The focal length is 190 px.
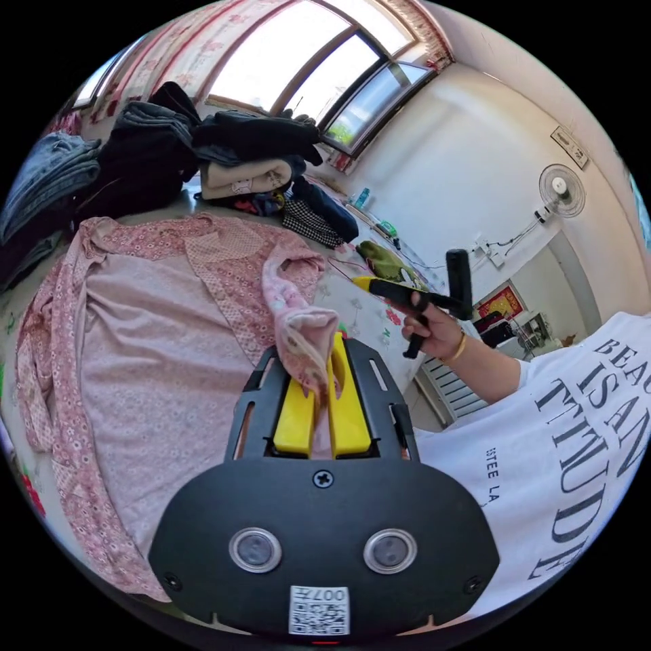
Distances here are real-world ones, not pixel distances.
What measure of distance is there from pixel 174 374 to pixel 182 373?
0.012m

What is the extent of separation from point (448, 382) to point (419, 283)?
1394mm

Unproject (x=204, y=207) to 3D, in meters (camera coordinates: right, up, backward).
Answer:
(-0.373, 0.372, -0.434)

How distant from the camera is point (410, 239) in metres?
1.674

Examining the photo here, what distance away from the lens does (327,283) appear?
550mm

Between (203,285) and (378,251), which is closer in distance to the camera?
(203,285)

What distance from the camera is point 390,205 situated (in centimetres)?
166.8

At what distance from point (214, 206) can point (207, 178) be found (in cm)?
9.6

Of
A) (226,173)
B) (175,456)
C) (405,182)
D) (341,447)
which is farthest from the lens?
(405,182)

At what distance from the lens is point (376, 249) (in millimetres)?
839

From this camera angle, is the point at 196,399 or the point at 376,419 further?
the point at 196,399

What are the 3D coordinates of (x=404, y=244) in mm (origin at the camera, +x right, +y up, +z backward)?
(754, 858, -1691)

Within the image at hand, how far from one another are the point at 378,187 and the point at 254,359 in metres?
2.171

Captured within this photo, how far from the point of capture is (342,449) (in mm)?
62

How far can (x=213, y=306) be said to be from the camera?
0.983 ft

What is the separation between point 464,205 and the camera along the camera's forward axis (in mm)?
1225

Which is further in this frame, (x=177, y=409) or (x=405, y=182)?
(x=405, y=182)

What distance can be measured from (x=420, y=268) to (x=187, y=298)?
1.704 metres

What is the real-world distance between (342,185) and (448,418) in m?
3.006

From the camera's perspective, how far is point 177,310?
25.1 centimetres

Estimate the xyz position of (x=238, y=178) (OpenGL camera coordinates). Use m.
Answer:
(-0.275, 0.467, -0.436)

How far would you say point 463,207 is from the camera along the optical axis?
124.4 cm

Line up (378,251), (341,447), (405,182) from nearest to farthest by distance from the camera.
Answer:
(341,447) → (378,251) → (405,182)
